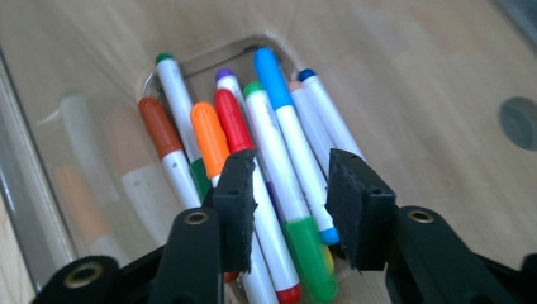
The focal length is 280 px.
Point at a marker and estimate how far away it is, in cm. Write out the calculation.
Position in the image: (312, 180)
Edge pixels: (260, 48), (335, 242)
Size in pixels = sqrt((335 - 260)^2 + (242 - 48)^2) = 208 px
True size ≈ 13.9 cm
Distance from the camera = focal length * true size / size in pixels = 280 * 13.9 / 208 = 18.7 cm
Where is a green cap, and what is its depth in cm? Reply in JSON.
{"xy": [253, 86], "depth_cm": 18.9}
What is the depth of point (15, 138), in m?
0.192
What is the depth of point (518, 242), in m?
0.205
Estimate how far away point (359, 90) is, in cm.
22.8
